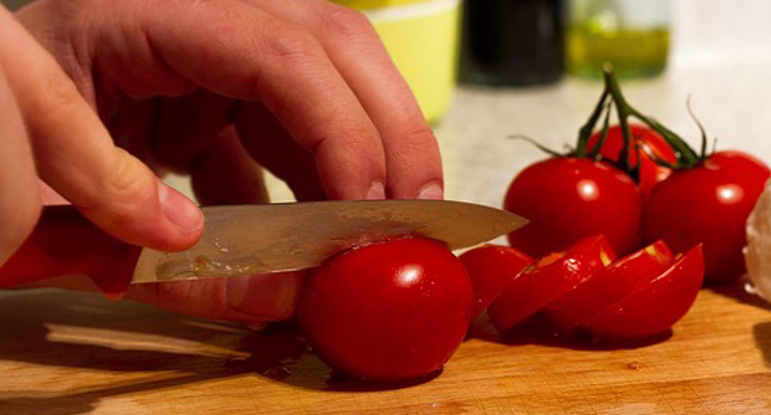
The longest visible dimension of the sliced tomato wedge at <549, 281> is 4.3 cm.
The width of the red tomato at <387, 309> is 5.1 cm.
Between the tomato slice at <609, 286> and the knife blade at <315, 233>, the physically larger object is the knife blade.
